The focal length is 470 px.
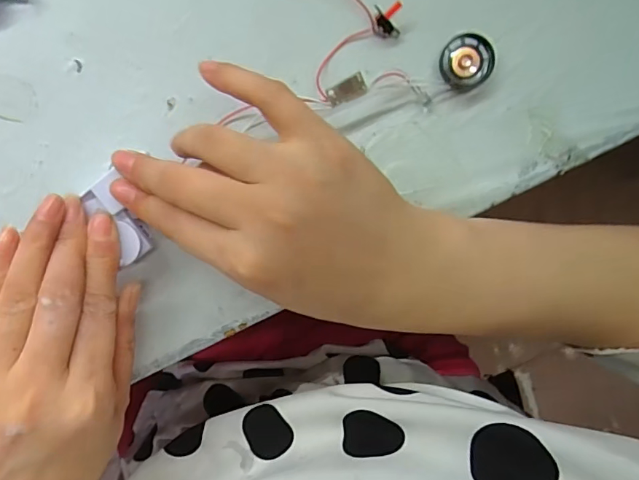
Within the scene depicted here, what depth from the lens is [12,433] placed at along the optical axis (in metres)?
0.178

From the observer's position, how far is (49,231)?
203 millimetres

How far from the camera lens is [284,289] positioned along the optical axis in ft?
0.613

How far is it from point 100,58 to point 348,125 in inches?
5.15

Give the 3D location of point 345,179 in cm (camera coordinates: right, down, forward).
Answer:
(1.0, -2.4, 18.9)

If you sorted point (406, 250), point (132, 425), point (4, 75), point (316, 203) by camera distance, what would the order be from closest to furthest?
point (316, 203) → point (406, 250) → point (4, 75) → point (132, 425)

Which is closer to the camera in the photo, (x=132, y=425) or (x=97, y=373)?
(x=97, y=373)

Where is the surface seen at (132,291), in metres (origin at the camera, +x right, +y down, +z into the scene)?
(-0.091, 0.025, 0.223)

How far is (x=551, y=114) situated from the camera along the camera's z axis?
0.823 feet

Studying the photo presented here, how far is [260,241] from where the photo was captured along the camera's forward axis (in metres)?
0.179

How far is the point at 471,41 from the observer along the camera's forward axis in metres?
0.240

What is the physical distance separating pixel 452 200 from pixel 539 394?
899 millimetres

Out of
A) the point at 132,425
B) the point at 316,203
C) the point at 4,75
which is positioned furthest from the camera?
the point at 132,425

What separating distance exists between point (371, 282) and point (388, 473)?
0.083 meters

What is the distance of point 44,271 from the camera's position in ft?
0.652

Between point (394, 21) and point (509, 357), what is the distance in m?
0.917

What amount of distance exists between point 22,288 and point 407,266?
163mm

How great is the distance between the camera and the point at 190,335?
0.255m

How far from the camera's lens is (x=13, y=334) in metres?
0.188

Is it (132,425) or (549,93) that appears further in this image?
(132,425)

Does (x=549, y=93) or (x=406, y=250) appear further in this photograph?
(x=549, y=93)

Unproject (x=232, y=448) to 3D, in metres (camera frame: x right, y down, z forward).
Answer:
(-0.050, 0.120, 0.270)

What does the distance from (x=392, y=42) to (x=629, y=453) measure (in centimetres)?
19.9
